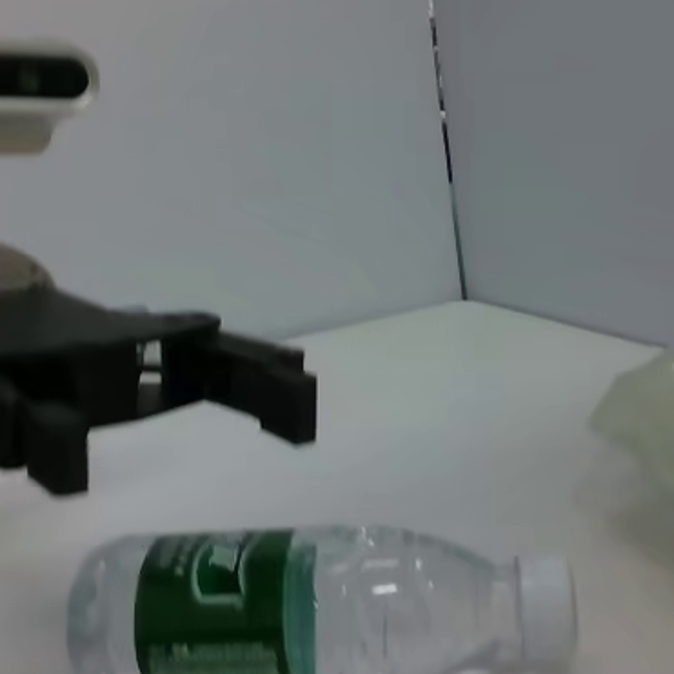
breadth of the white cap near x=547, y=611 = 1.8 centimeters
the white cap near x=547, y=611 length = 3.5 centimeters
